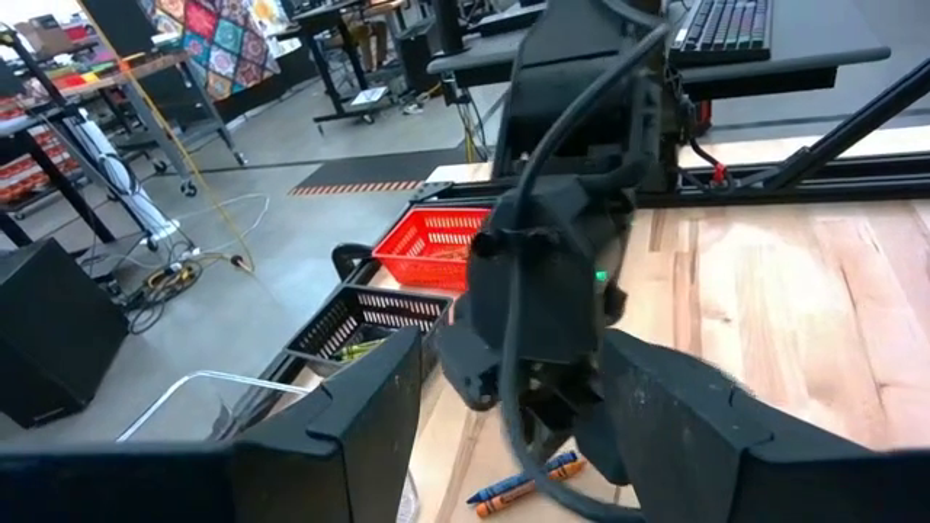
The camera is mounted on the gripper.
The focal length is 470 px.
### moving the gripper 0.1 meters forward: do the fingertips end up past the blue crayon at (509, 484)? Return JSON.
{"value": false}

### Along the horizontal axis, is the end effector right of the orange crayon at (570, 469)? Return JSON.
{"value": false}

